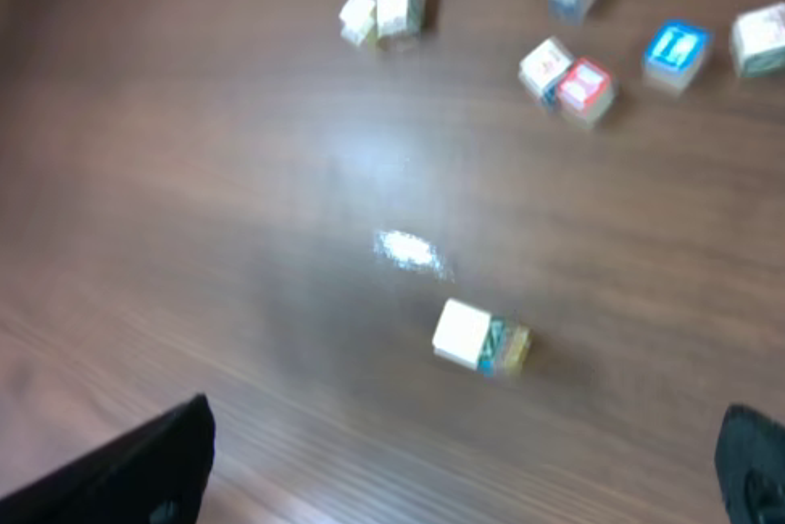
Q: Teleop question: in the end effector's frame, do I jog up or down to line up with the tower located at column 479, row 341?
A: down
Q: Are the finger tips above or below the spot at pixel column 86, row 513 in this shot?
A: above
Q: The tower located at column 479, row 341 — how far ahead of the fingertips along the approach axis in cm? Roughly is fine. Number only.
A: 18
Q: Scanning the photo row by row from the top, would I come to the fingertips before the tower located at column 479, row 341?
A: no
